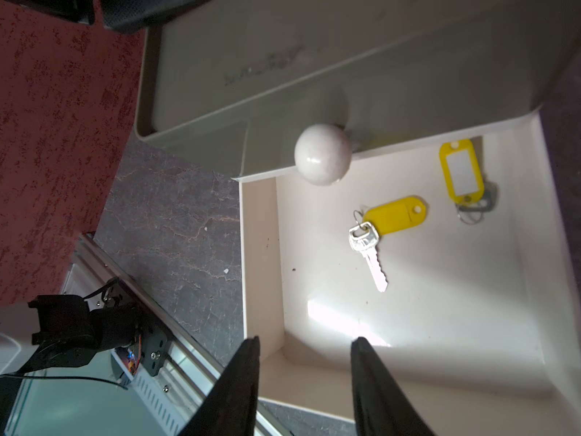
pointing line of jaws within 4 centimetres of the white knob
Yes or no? no
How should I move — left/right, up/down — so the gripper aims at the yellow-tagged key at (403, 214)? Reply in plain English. The lateral and vertical move bringing the gripper in line with the yellow-tagged key at (403, 214) is 8.0 centimetres to the right and 0.0 centimetres up.
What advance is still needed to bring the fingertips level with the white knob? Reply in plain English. The forward distance from the fingertips along the gripper's pointing direction to the white knob is 5.2 centimetres.
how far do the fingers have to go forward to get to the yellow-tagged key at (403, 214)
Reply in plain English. The forward offset of the yellow-tagged key at (403, 214) from the gripper's fingertips along the gripper's axis is 11.2 centimetres.
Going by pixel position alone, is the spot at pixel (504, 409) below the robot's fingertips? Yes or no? Yes.
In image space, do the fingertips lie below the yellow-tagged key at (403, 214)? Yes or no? Yes.
